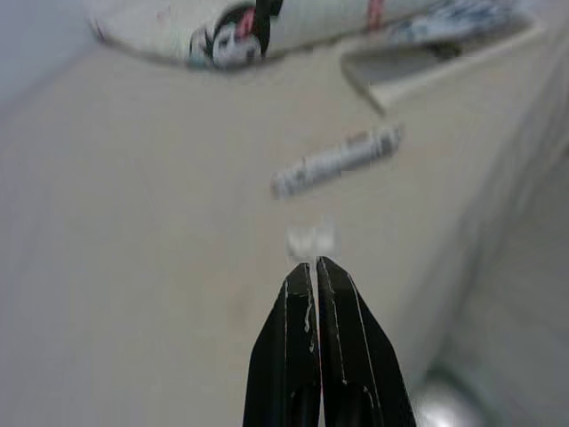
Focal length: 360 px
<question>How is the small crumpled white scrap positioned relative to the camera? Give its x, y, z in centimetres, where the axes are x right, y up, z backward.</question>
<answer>(2.0, -2.5, -33.7)</answer>
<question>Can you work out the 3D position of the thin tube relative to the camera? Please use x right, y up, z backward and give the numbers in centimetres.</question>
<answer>(4.9, 5.4, -37.0)</answer>
